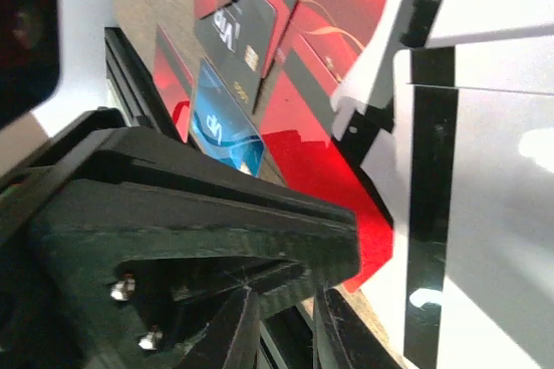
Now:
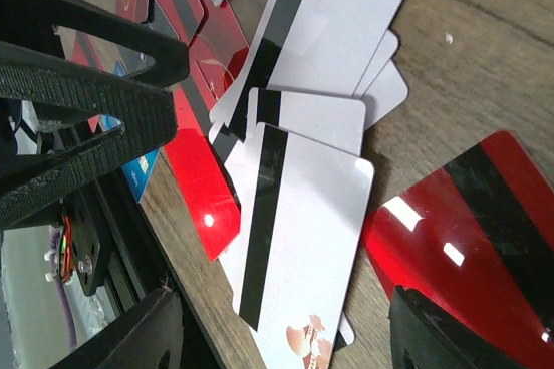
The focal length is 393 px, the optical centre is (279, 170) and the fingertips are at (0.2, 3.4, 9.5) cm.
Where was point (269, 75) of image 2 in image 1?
[429, 27]
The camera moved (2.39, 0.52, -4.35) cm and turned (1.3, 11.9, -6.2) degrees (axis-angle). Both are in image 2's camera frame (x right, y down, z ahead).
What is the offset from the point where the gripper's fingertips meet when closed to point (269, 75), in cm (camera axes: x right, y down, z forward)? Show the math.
Same point in image 1: (429, 27)
Lens distortion: small
Without the rotation = (429, 27) rotated by (-1.3, -11.9, 6.2) degrees = (353, 57)
Disparity in x = 353 − 269 = 84 px
Pixels from centre = 353 − 279 = 74 px
Depth = (focal length × move right − pixels from centre × move ahead) ÷ disparity = (393 × 2.39 − 74 × (-4.35)) ÷ 84 = (939.27 − (-321.9)) ÷ 84 = 1261.17 ÷ 84 = 15.0 cm
Right of the camera = (x − centre x) × depth ÷ focal length = (269 − 279) × 15.0 ÷ 393 = -0.4 cm
Down from the camera = (y − centre y) × depth ÷ focal length = (75 − 170) × 15.0 ÷ 393 = -3.6 cm
Offset = (right, down, depth) − fingertips = (-0.4, -3.6, 15.0) − (0.2, 3.4, 9.5) = (-0.6, -7.0, 5.5) cm
Between the fingers? no
